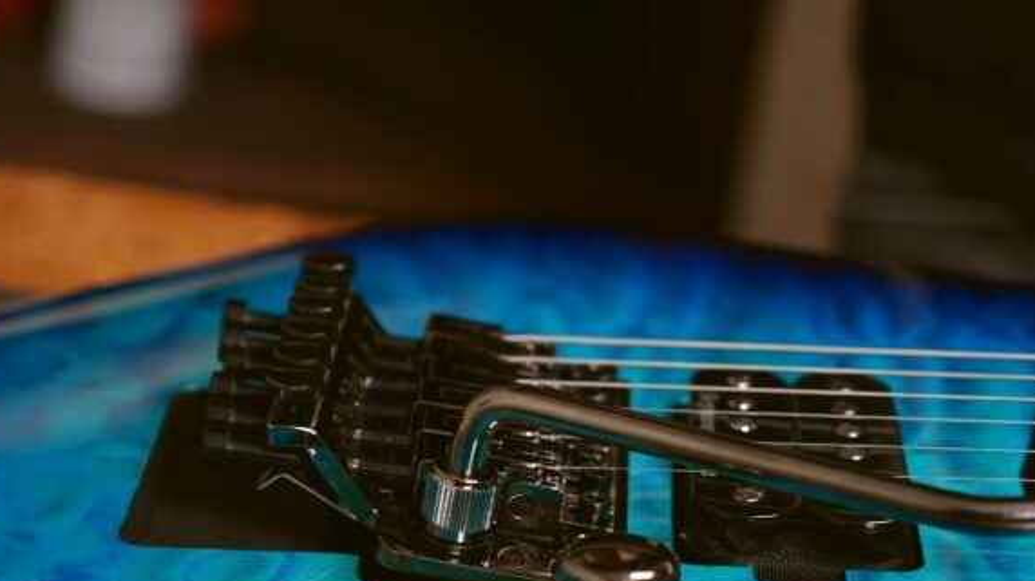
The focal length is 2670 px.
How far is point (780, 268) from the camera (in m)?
0.541
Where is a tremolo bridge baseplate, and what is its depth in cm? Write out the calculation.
Position in the image: (404, 420)
Edges: (219, 344), (621, 525)
Apparent size = √((621 - 219)² + (525 - 344)²) = 441 px
True size ≈ 7.2 cm
Distance from the camera = focal length × true size / apparent size = 2670 × 7.2 / 441 = 43.6 cm
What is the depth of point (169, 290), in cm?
52.1
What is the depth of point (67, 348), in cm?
49.4
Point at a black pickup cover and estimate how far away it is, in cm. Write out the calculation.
Position in the image: (784, 514)
Edges: (695, 377), (882, 571)
Apparent size = √((882 - 695)² + (571 - 377)²) = 269 px
True size ≈ 4.4 cm
Distance from the camera = focal length × true size / apparent size = 2670 × 4.4 / 269 = 43.7 cm
